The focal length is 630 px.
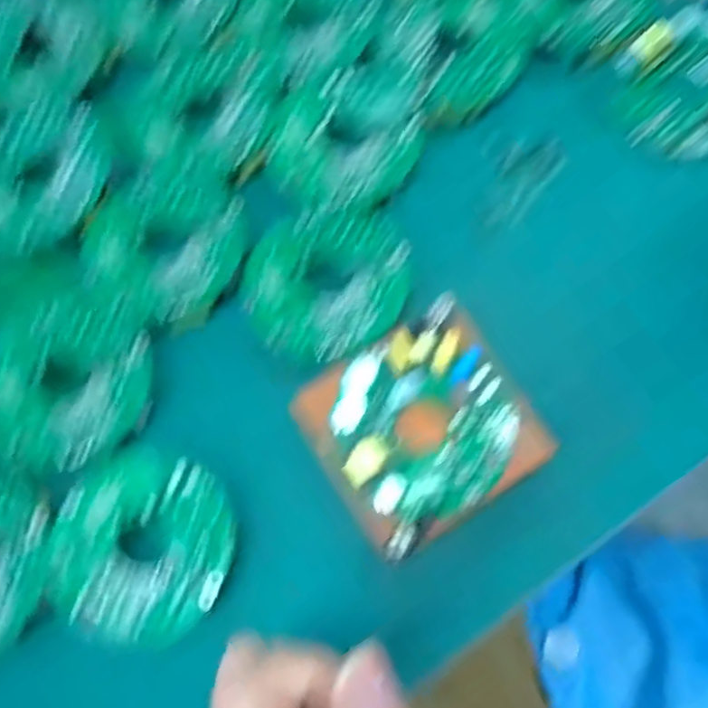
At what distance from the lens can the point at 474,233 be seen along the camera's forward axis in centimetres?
26.8

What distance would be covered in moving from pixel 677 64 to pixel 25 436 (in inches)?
12.39

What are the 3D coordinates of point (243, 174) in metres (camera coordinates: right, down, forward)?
(-0.047, -0.076, 0.277)

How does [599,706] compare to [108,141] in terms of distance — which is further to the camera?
[599,706]

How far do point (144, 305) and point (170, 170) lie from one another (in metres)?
0.061

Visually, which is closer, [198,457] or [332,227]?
[198,457]

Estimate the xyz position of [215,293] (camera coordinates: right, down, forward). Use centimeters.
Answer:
(-5.7, -2.5, 26.3)

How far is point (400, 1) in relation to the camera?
0.296 meters

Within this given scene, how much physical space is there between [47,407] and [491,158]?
21.1cm

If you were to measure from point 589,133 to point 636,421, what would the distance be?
0.128 meters

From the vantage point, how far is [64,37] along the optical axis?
300 mm

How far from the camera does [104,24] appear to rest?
30.1 cm

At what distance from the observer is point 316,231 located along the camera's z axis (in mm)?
267

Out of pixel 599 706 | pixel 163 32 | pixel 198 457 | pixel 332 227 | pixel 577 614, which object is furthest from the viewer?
pixel 577 614

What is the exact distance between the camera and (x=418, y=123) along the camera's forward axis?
0.277 metres

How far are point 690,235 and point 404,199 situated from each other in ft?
0.410

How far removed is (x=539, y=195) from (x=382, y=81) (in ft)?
0.281

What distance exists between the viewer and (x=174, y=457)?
242 mm

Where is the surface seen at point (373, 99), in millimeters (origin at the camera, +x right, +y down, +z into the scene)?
(9, -111, 281)

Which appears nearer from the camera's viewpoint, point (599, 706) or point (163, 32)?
point (163, 32)

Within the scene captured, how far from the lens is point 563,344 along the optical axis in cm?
26.8

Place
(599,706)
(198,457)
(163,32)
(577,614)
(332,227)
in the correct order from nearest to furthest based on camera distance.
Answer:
(198,457) < (332,227) < (163,32) < (599,706) < (577,614)

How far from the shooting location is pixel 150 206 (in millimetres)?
274
